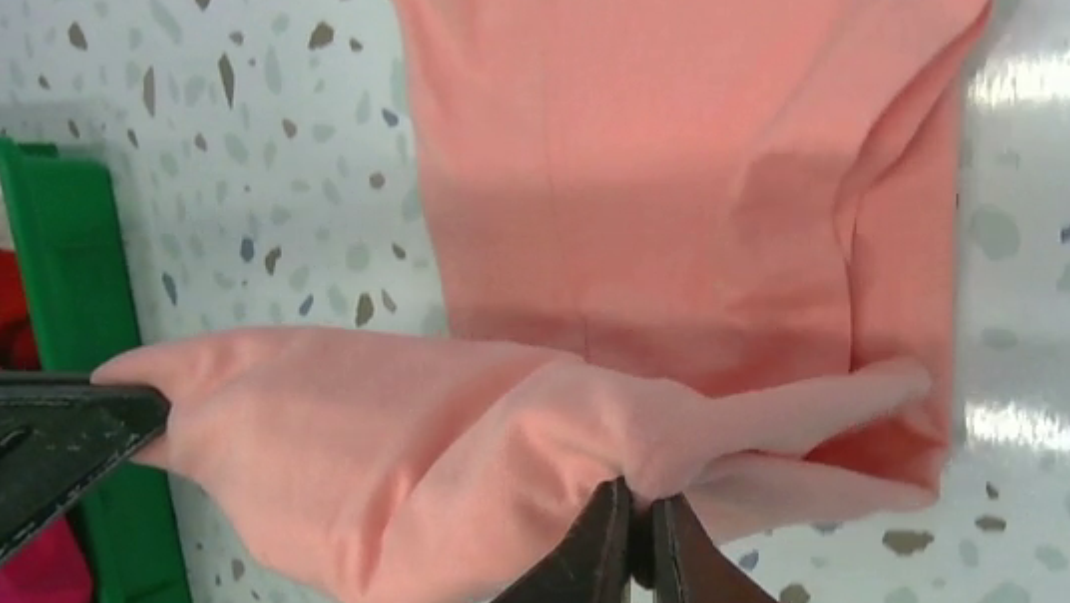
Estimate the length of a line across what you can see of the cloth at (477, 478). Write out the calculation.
Physical size ≈ 25.0 cm
Endpoints: (142, 460), (923, 503)
Apparent size = √((923 - 142)² + (503 - 460)²) = 782 px
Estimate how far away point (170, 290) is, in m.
0.494
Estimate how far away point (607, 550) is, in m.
0.106
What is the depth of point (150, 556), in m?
0.546
